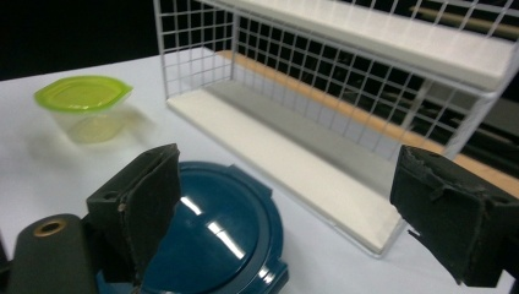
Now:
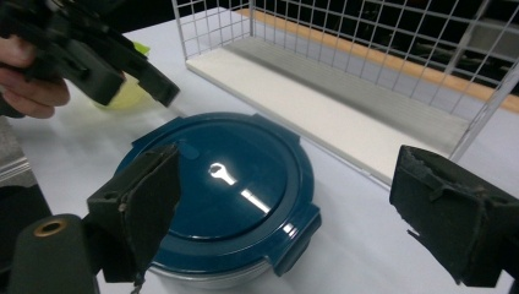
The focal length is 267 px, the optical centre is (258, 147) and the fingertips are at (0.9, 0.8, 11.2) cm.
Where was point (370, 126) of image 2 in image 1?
[337, 178]
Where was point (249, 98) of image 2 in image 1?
[225, 142]
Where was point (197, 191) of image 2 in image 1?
[175, 235]
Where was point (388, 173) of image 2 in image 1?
[351, 225]
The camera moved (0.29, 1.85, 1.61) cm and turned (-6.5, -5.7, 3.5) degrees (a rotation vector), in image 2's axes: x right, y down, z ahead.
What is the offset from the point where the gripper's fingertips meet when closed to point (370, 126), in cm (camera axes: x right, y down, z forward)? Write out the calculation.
In image 1: (337, 178)
Lens distortion: small
With the camera's turn undone = (337, 178) rotated by (6.5, 5.7, -3.5) degrees = (367, 142)
Parallax in y = 142 − 126 = 16 px
Pixels from centre = 142 − 147 = -5 px
Depth = (focal length × move down − pixels from centre × move ahead) / parallax = (267 × 1.85 − (-5) × 1.61) / 16 = (493.95 − (-8.05)) / 16 = 502 / 16 = 31.4 cm
Right of the camera = (x − centre x) × depth / focal length = (370 − 258) × 31.4 / 267 = 13.2 cm
Down from the camera = (y − centre y) × depth / focal length = (126 − 147) × 31.4 / 267 = -2.5 cm
From the fingertips = (right, down, depth) − fingertips = (13.2, -2.5, 31.4) − (0.9, 0.8, 11.2) = (12.3, -3.3, 20.2) cm
If I closed now, would that point be between the fingertips? no
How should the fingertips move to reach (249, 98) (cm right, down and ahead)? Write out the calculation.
In image 1: (225, 142)
Lens distortion: small
With the camera's turn undone = (225, 142) rotated by (6.5, 5.7, -3.5) degrees = (250, 113)
Parallax in y = 113 − 98 = 15 px
Pixels from centre = 113 − 147 = -34 px
Depth = (focal length × move down − pixels from centre × move ahead) / parallax = (267 × 1.85 − (-34) × 1.61) / 15 = (493.95 − (-54.74)) / 15 = 548.69 / 15 = 36.6 cm
Right of the camera = (x − centre x) × depth / focal length = (249 − 258) × 36.6 / 267 = -1.2 cm
Down from the camera = (y − centre y) × depth / focal length = (98 − 147) × 36.6 / 267 = -6.7 cm
From the fingertips = (right, down, depth) − fingertips = (-1.2, -6.7, 36.6) − (0.9, 0.8, 11.2) = (-2.1, -7.5, 25.4) cm
If I closed now, would that point be between the fingertips? no
